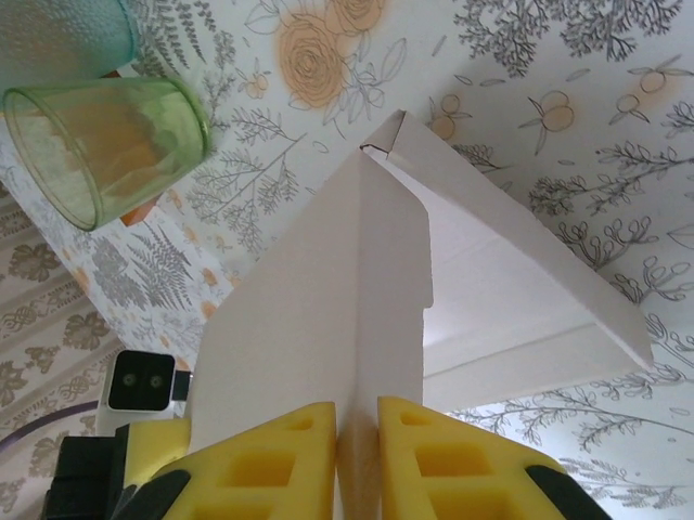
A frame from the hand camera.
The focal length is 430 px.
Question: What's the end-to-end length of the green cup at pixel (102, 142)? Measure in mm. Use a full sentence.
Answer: The real-world length of the green cup at pixel (102, 142) comes to approximately 109 mm.

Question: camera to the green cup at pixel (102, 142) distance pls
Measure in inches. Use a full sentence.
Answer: The green cup at pixel (102, 142) appears at a camera distance of 8.8 in.

